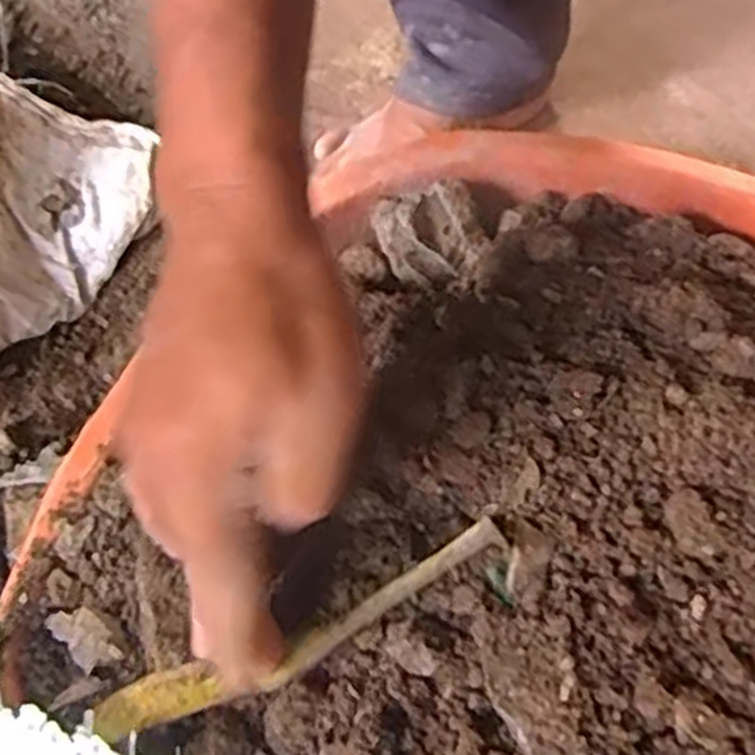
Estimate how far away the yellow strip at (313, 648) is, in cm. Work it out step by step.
Opposite edges: (98, 735), (505, 543)
Real size ≈ 15.8 cm
Size in pixels = √((505 − 98)² + (735 − 543)²) = 450 px
Focal length ≈ 890 px
Distance = focal length × real size ÷ size in pixels = 890 × 15.8 ÷ 450 = 31.2 cm
